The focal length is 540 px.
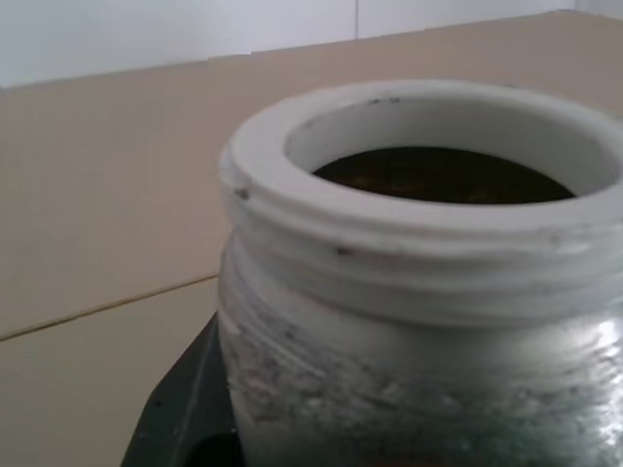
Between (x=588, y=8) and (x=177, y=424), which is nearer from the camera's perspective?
(x=177, y=424)

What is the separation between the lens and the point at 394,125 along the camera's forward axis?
0.07 m

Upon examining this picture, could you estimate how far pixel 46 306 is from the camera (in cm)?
23.2

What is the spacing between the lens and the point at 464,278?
0.179 feet

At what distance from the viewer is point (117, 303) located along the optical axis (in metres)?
0.23

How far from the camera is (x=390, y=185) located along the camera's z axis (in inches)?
2.70

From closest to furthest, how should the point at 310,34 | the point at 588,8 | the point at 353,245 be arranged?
the point at 353,245
the point at 310,34
the point at 588,8

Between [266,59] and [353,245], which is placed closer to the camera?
[353,245]

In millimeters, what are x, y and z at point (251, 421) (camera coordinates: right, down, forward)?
(-7, 21, 59)

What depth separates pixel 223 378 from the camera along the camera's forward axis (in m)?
0.07

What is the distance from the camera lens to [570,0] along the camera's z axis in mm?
807

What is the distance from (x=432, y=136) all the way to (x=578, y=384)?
1.32 inches

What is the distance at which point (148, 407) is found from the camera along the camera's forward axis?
6.3 cm

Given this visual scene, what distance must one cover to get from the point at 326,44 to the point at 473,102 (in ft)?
2.09

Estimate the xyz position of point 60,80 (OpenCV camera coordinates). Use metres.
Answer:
(-0.250, -0.153, 0.547)

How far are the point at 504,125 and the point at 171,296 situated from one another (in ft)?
0.65

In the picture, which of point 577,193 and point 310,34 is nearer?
point 577,193

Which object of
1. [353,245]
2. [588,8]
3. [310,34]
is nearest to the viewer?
[353,245]

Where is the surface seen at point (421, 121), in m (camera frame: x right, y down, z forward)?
(0.014, -0.014, 0.066)

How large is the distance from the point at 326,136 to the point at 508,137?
0.88 inches

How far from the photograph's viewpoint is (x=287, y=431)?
0.186 ft

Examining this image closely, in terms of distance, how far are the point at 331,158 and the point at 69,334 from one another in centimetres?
18.8
